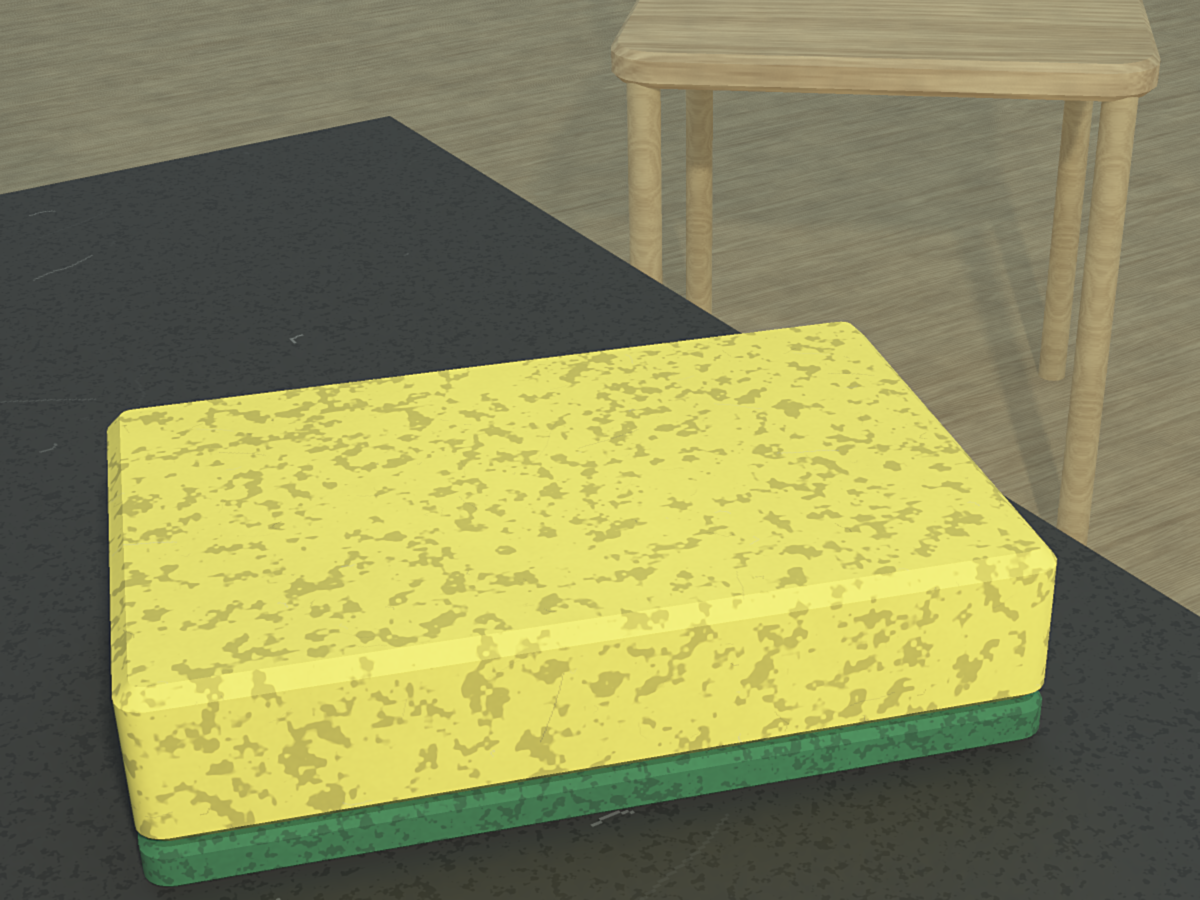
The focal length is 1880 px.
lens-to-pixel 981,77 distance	147.7 cm
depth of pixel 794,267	229.4 cm
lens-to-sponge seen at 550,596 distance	22.2 cm
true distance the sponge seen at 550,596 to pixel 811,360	7.2 cm
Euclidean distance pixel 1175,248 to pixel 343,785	224.3 cm
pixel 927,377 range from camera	202.1 cm
